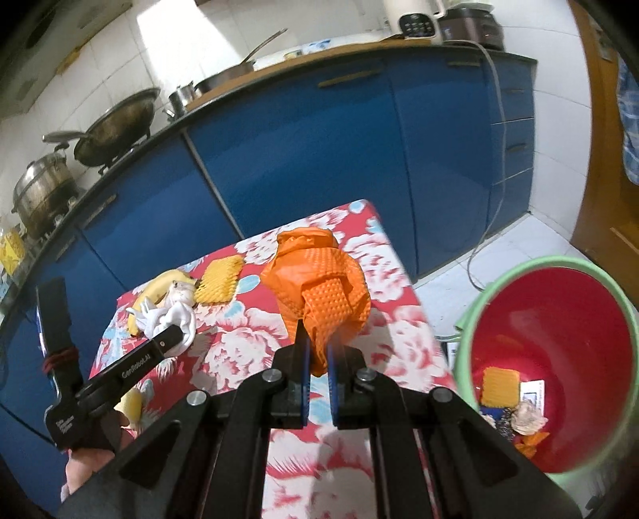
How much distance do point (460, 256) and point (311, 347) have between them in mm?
968

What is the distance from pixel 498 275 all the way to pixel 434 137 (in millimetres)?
581

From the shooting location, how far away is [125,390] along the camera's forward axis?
110 millimetres

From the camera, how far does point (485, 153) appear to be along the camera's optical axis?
621 millimetres

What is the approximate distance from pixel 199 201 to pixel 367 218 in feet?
1.230

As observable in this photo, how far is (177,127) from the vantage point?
1.238 feet

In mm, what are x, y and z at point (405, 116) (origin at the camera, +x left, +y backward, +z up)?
(-216, -499, 366)

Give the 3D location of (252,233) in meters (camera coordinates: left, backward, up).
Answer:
(0.158, -0.576, 0.075)

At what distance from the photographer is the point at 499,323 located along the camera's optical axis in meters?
0.244

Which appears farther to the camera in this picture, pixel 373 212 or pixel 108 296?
pixel 108 296

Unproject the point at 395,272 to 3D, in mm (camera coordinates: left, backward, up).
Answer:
(-80, -246, -8)

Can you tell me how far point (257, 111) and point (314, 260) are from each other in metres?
0.442

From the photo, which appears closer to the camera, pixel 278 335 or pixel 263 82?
pixel 278 335

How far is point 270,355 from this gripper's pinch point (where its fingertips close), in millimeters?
115

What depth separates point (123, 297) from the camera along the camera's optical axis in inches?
17.31

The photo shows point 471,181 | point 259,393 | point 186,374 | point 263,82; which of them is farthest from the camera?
point 471,181

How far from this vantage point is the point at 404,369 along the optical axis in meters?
0.171

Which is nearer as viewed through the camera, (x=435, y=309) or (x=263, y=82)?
(x=263, y=82)

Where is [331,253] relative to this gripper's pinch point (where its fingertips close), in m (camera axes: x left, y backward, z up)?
(-0.006, -0.001, 0.043)

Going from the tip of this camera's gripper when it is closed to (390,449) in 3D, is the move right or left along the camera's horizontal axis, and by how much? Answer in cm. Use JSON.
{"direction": "right", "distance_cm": 1.7}

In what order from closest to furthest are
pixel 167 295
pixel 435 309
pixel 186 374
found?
pixel 186 374 < pixel 167 295 < pixel 435 309

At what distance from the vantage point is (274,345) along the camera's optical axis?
0.229 meters

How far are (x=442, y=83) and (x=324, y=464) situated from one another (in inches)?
30.65

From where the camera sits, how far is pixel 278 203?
55.1cm

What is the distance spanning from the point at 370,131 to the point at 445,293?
2.036ft

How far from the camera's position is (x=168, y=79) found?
2.001 feet

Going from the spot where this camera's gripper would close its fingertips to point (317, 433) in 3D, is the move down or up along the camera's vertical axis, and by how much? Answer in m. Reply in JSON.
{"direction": "down", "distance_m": 0.091}
